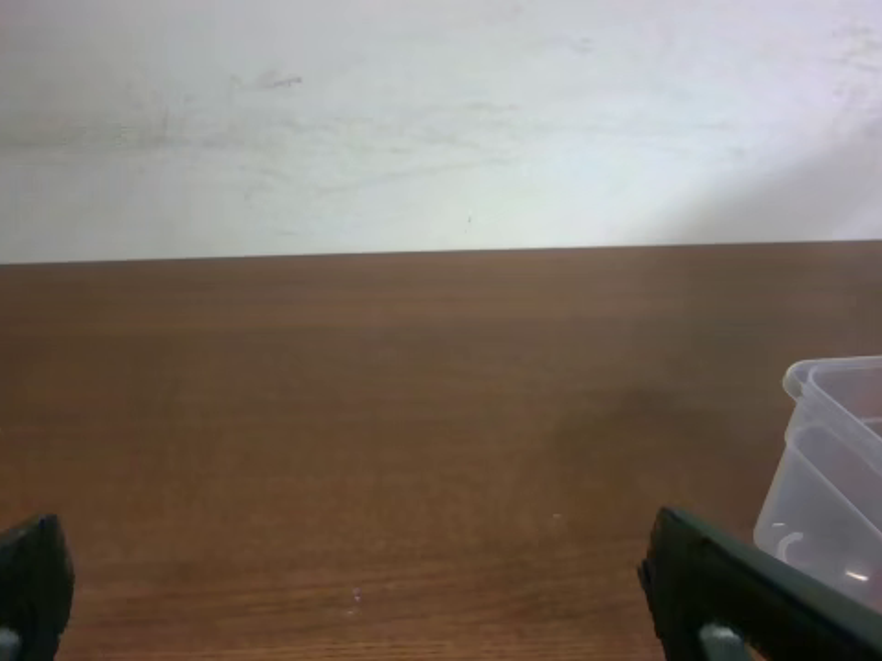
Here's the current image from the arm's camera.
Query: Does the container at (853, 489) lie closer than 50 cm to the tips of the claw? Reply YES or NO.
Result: YES
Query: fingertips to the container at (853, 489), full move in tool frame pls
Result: 19.6 cm to the right, 8.8 cm down and 11.4 cm forward
